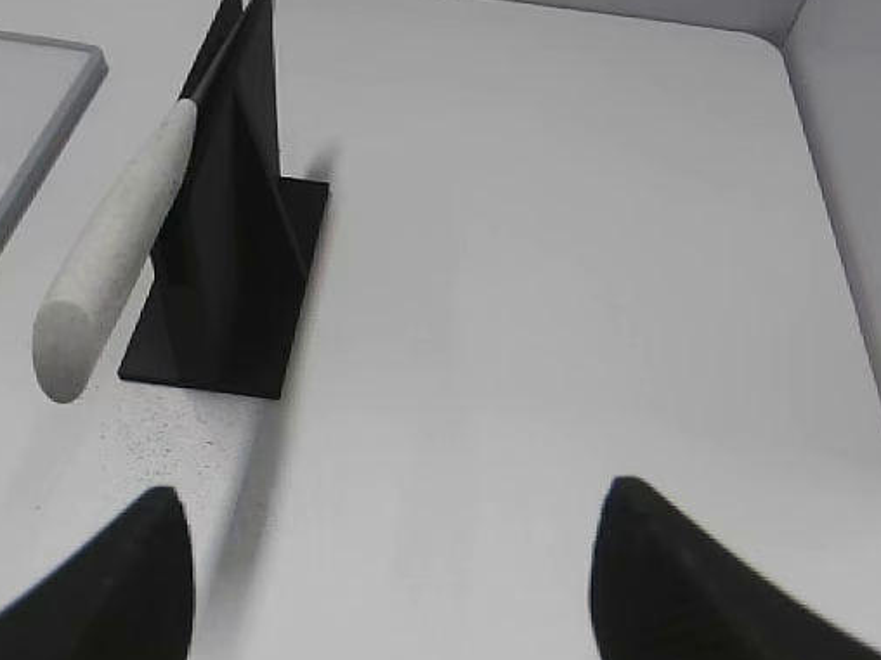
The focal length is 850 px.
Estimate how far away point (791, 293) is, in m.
0.49
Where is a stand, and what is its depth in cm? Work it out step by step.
Location: (240, 250)
Opposite edges: (199, 388), (274, 66)
Span in pixels = √((274 - 199)² + (388 - 66)²) = 331 px
Actual span ≈ 17.1 cm
Depth = focal length · actual span / span in pixels = 850 · 17.1 / 331 = 43.9 cm
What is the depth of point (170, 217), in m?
0.33
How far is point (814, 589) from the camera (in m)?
0.38
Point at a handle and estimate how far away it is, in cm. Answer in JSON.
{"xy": [118, 250], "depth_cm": 26.3}
